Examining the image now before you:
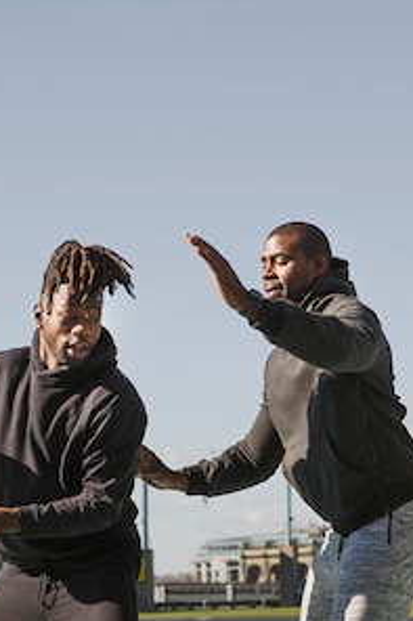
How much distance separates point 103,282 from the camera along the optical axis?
5.39 meters

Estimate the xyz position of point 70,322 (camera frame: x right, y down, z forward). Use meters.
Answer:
(-0.44, 0.04, 5.36)

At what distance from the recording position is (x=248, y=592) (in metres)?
72.6

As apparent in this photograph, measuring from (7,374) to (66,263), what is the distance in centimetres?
44

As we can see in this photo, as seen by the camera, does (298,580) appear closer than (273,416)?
No

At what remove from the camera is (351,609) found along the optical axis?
5262mm

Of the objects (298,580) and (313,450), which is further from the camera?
(298,580)

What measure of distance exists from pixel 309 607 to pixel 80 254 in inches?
55.8

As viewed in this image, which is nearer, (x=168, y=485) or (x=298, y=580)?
(x=168, y=485)

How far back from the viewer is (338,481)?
534 cm

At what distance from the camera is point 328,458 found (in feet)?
17.6

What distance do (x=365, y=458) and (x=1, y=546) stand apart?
1.23m

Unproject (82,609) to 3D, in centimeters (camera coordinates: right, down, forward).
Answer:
(-39, 95, 525)

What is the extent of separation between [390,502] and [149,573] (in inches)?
1984

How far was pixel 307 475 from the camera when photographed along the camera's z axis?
216 inches

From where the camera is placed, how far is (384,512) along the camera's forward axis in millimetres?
5337

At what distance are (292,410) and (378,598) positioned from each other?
70 cm

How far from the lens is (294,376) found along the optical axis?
218 inches

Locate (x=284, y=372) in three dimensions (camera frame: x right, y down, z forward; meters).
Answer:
(0.26, 0.21, 5.61)

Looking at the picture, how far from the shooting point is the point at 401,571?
5.33 meters

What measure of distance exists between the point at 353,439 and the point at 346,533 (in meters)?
0.33
